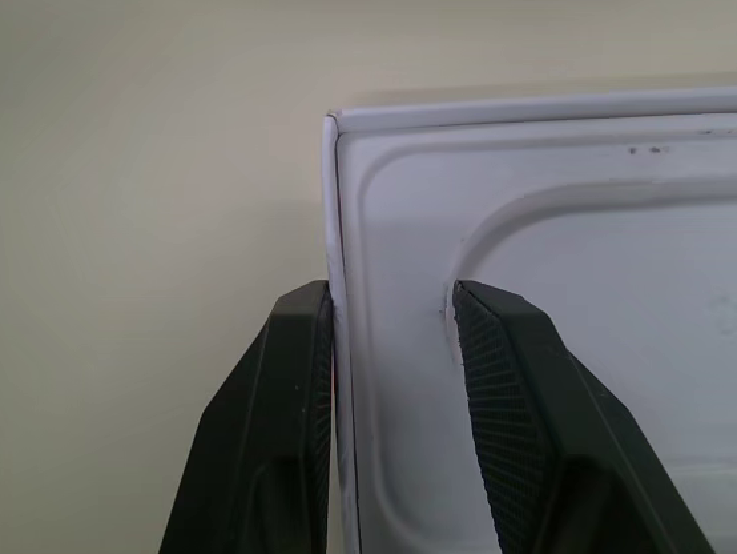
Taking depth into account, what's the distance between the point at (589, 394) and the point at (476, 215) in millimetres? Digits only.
50

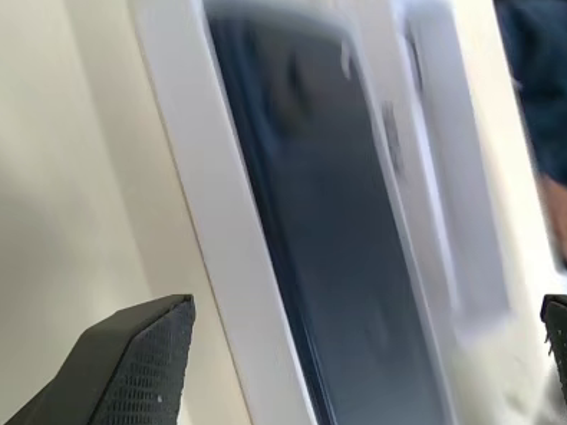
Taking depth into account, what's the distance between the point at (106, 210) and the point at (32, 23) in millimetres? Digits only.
39

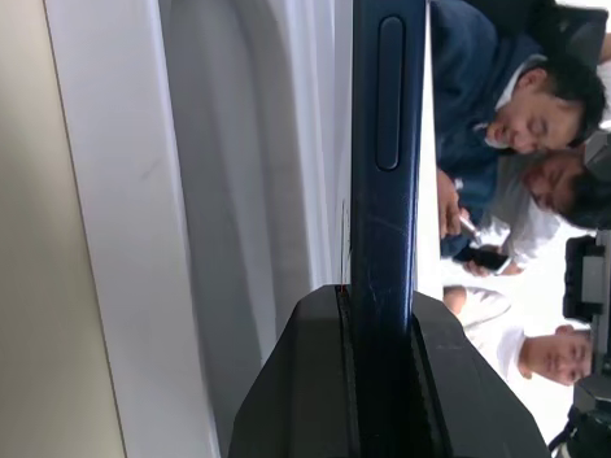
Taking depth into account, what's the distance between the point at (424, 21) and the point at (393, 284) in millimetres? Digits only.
37

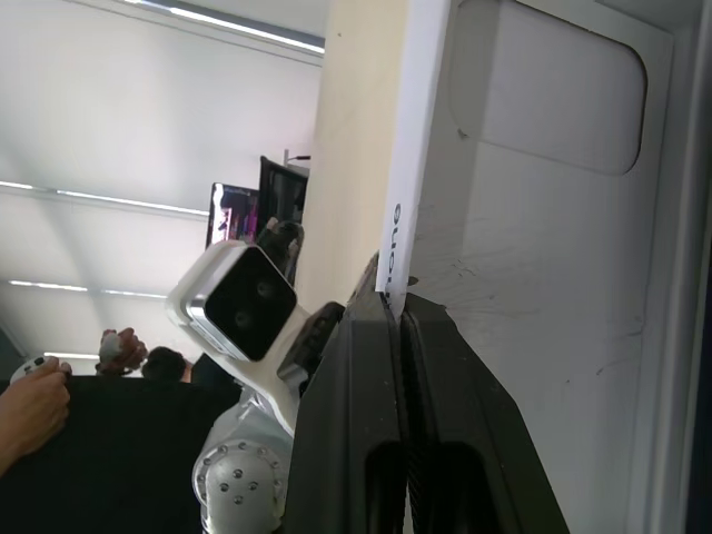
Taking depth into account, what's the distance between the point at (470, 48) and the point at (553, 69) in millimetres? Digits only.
26

